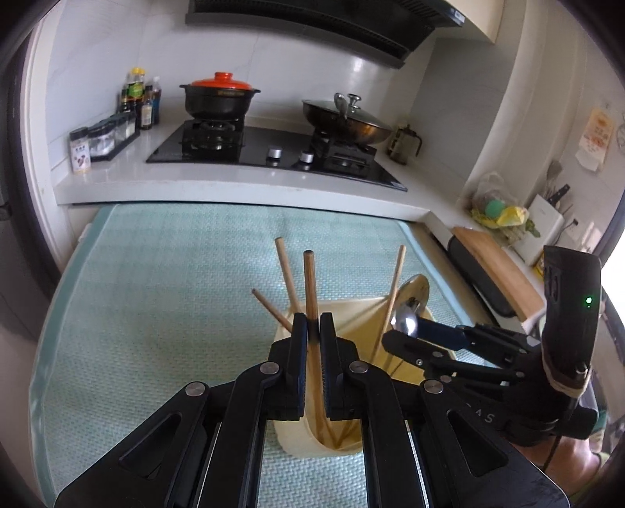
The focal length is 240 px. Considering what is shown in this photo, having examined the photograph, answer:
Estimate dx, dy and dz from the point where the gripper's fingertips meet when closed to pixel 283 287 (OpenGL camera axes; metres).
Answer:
(-0.042, -0.010, -0.243)

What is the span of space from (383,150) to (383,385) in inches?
46.99

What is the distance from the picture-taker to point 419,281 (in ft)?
0.724

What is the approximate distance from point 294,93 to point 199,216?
0.726 meters

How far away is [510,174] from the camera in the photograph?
664mm

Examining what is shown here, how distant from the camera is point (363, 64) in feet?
2.537

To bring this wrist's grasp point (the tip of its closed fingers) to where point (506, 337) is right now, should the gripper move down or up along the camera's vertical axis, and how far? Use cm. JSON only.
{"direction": "down", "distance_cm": 3.1}

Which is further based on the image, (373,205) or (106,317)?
(373,205)

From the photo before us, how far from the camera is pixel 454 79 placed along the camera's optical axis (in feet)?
2.200

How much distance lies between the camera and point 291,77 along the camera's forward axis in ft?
2.536

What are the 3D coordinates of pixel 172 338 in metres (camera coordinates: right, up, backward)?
(-0.174, -0.100, -0.258)

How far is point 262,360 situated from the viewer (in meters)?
0.275

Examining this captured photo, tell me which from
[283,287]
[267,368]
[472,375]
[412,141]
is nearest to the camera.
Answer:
[267,368]

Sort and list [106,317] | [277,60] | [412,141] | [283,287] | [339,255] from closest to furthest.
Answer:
[106,317] < [283,287] < [339,255] < [277,60] < [412,141]

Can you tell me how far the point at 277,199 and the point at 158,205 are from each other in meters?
0.265

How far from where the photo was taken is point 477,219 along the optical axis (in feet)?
2.386

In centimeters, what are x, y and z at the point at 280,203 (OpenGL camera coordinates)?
(-6.7, 12.1, -52.2)

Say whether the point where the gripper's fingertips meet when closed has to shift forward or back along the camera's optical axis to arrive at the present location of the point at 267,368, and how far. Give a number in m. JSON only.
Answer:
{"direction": "back", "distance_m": 0.053}

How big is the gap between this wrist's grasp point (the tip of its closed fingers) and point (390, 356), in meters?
0.136

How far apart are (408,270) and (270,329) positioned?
332 mm

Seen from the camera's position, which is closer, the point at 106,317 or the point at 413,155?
the point at 106,317

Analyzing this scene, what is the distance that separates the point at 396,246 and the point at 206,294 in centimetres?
43.0

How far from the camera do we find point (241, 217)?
0.469m

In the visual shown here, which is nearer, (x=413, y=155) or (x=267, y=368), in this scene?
(x=267, y=368)

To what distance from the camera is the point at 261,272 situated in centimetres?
38.2

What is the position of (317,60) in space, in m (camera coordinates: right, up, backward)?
(0.029, 0.805, -0.737)

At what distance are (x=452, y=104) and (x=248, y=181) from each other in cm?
89.2
